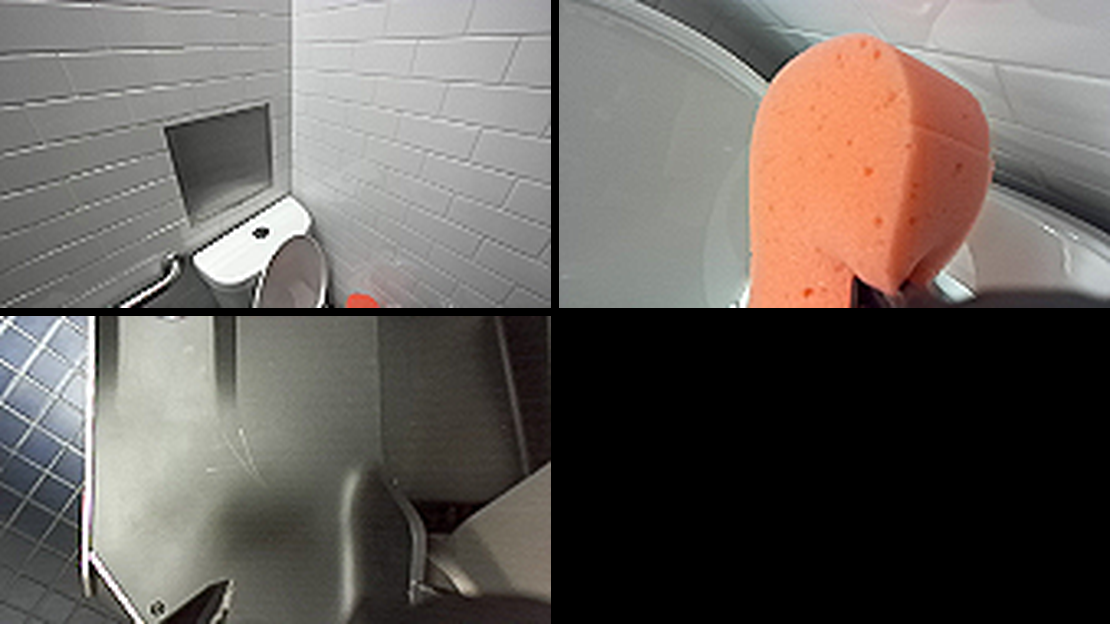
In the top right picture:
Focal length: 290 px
Point (728, 24) vs point (645, 231): is the first one nearer the camera?
Answer:
No.
From the camera, how far is point (688, 115) in cm? Digits only.
Answer:
31.0
Farther one, point (655, 122) or point (583, 21)?
Answer:
point (655, 122)
What's the length of the vector from point (655, 122) to point (583, 21) in cm? Digits only.
Answer:
10.4
From the viewpoint of this shot, is point (645, 119) under 60 cm away?
Answer:
Yes.
Where along the depth axis is point (586, 156), counting from the camera in cm? Digits only.
Answer:
28.4
Give an estimate of the distance between point (645, 231) and point (728, 24). In cm, please. Digits only.
Answer:
37.6
